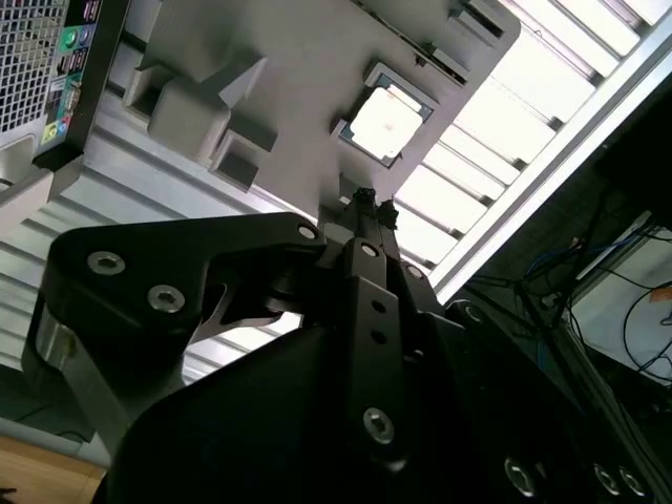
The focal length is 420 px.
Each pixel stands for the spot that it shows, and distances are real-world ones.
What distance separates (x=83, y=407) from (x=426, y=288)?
0.297ft

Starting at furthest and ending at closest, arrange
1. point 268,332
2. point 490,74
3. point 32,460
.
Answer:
point 32,460
point 268,332
point 490,74

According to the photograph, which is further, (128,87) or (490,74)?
(490,74)

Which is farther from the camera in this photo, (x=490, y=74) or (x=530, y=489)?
(x=490, y=74)

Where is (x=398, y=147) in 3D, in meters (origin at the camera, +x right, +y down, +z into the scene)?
(0.049, -0.078, 0.315)

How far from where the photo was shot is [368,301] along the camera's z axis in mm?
92

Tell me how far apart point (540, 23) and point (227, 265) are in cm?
30.4

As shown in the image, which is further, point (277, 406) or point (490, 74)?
point (490, 74)

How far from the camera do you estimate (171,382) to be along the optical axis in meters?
0.072

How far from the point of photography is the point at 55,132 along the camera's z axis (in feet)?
0.980

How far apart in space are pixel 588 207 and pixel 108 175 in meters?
1.356

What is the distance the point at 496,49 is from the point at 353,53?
0.329 feet

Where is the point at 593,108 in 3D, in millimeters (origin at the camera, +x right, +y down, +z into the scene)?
(200, -109, 318)

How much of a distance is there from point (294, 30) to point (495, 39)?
0.440 ft

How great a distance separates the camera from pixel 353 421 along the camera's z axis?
0.062 metres

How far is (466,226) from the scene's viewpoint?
0.376 meters

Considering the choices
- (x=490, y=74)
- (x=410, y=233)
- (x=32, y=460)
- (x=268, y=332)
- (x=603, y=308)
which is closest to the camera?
(x=490, y=74)

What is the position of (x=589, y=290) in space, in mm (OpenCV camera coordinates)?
(788, 124, 1275)

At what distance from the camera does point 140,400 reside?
66mm

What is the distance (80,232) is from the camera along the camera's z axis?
7.8 cm

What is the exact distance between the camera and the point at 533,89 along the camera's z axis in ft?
1.022

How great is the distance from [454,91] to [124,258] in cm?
28.6

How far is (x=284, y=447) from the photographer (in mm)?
61
